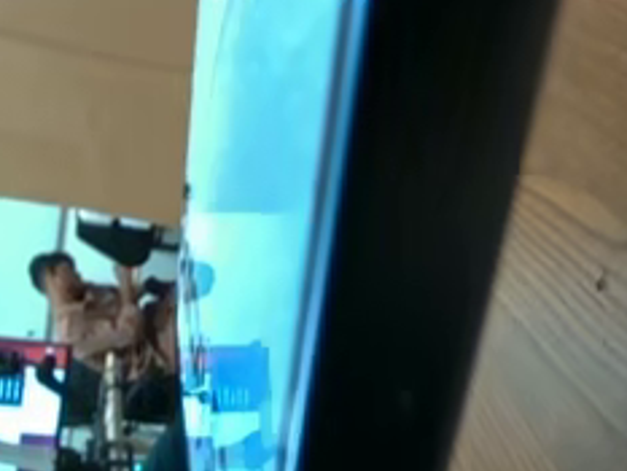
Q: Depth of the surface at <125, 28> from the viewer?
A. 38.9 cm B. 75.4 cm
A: B. 75.4 cm
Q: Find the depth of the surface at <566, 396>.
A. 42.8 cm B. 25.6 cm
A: A. 42.8 cm
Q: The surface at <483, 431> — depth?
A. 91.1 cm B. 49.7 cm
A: B. 49.7 cm
